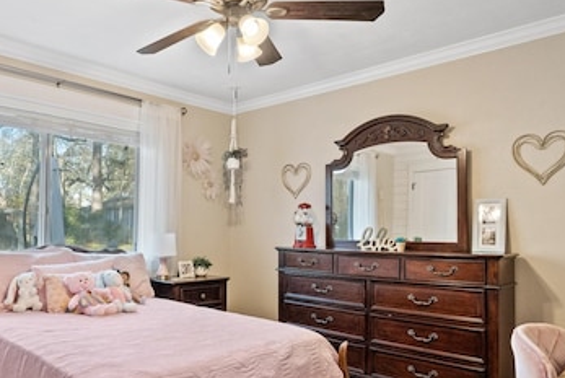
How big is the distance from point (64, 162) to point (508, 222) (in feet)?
11.3

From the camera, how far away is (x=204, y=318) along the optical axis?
257cm

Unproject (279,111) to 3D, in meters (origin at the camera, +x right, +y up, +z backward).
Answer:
(-0.08, 0.78, -4.76)

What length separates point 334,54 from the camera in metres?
3.73

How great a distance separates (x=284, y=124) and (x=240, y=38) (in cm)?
236

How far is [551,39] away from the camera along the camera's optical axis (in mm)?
3444

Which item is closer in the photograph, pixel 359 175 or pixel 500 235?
pixel 500 235

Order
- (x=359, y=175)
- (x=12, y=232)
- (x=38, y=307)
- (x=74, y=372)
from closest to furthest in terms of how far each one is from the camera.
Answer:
(x=74, y=372) < (x=38, y=307) < (x=12, y=232) < (x=359, y=175)

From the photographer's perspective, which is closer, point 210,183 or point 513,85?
point 513,85

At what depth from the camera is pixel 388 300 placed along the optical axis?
345 centimetres

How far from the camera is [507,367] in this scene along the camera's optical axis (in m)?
3.21

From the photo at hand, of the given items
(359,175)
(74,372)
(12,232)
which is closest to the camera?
(74,372)

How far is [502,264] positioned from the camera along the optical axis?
3.14 metres

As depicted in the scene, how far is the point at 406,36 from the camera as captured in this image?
3503mm

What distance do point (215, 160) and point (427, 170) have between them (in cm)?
211

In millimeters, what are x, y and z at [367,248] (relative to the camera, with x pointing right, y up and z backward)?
(656, -508, -3833)

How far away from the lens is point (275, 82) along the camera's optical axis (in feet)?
14.2

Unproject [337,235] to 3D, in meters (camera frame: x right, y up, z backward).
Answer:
(0.46, -0.44, -4.17)

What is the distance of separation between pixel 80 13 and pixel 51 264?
68.2 inches

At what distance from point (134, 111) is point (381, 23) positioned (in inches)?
85.0

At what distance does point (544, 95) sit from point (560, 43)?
0.33 meters

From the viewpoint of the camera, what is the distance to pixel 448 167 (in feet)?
12.2
